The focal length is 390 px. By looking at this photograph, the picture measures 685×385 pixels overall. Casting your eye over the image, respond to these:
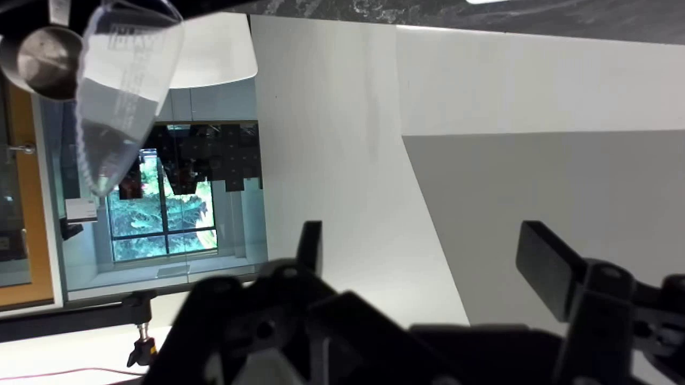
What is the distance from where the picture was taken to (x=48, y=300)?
3330mm

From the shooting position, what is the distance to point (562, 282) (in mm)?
128

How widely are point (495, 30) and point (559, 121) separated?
0.212m

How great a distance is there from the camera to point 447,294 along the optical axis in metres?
0.498

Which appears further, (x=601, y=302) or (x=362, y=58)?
(x=362, y=58)

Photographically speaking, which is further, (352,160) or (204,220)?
(204,220)

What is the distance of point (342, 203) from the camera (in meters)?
0.869

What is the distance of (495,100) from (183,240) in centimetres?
383.9

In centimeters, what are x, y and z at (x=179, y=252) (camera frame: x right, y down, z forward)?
(-163.4, 60.5, 397.4)

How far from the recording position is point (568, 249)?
0.430 feet

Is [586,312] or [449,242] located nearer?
[586,312]

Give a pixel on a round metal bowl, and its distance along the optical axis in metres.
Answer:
(50, 60), 0.226 metres

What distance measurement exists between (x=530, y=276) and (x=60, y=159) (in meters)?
3.826

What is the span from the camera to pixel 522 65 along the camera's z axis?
0.663 metres

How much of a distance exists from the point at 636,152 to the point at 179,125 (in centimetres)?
326.0

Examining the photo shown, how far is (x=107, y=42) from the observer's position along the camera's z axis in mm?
182

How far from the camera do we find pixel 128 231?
3.787 m

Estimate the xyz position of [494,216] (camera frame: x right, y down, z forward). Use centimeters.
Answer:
(21.5, 3.4, 55.9)
